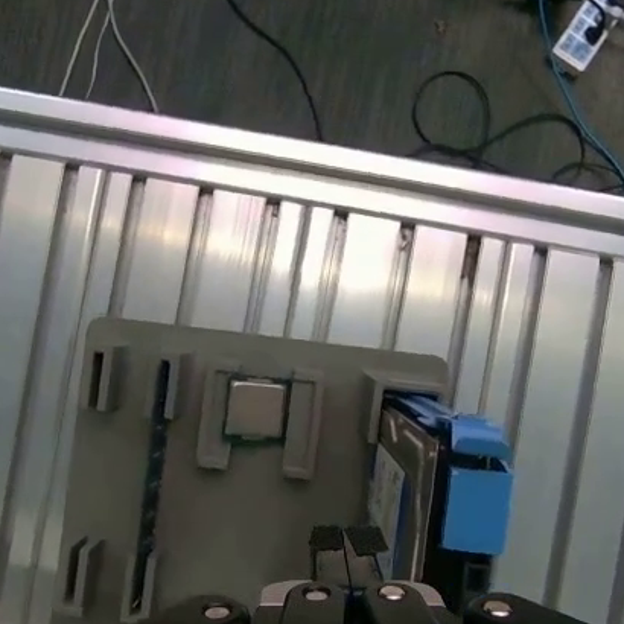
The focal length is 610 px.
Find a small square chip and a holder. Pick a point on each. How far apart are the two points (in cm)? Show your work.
Small square chip: pixel (257, 410), depth ~ 33.2 cm
Holder: pixel (200, 512), depth ~ 34.0 cm
Gap in the image plane ~ 6.7 cm
Depth gap = 34.0 - 33.2 = 0.8 cm
Straight-line distance = sqrt(gap in the image plane**2 + depth gap**2) = sqrt(6.7**2 + 0.8**2) = 6.7 cm
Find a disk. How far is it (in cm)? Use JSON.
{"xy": [411, 463], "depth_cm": 22.3}
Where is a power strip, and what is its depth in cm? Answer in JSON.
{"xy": [591, 19], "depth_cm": 118.4}
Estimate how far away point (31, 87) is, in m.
1.197
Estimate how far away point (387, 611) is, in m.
0.109
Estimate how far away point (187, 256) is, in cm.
35.4
